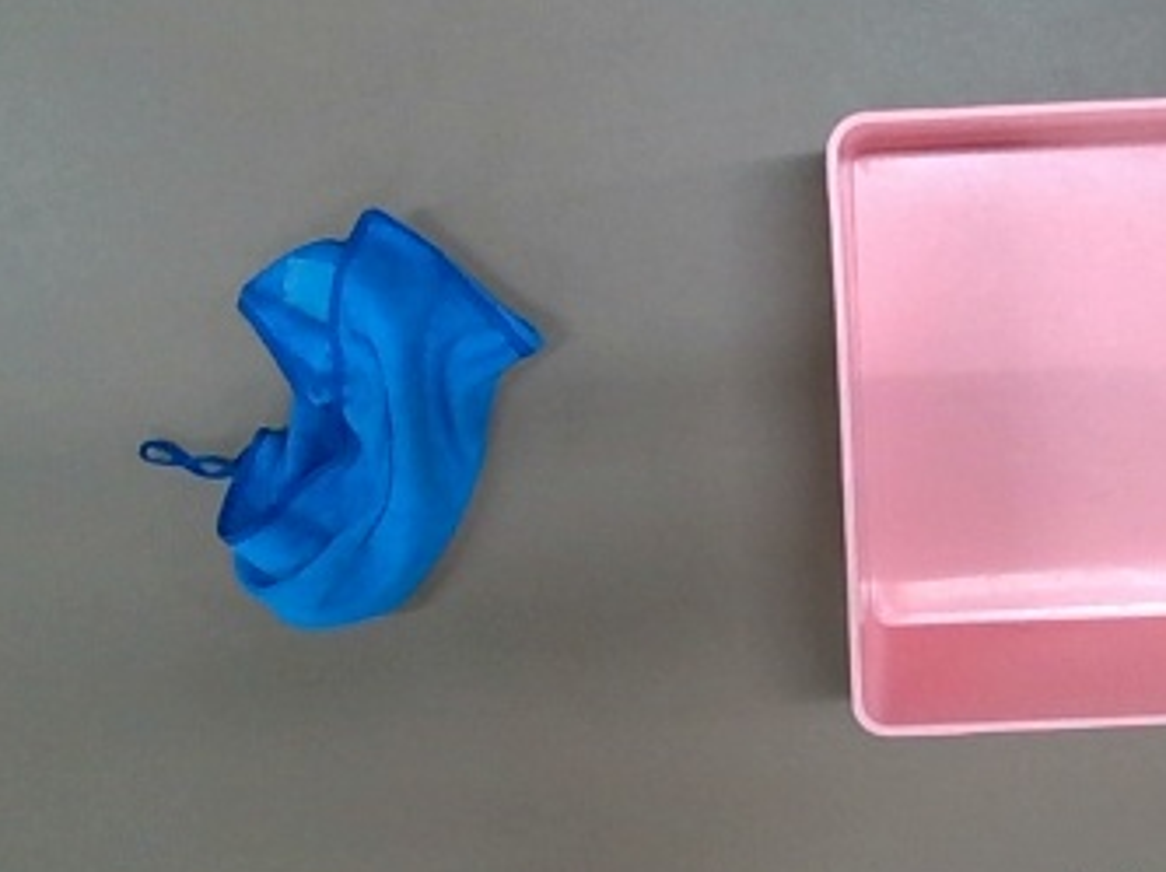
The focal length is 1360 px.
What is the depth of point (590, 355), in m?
0.62
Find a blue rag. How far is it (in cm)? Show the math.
Position in the image: (344, 502)
Edge pixels: (239, 579), (448, 259)
Apparent size = sqrt((448 - 239)^2 + (579 - 259)^2) = 382 px
True size: about 17.2 cm
Distance = focal length * true size / apparent size = 1360 * 17.2 / 382 = 61.2 cm
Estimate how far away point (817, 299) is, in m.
0.61
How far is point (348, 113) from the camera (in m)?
0.60
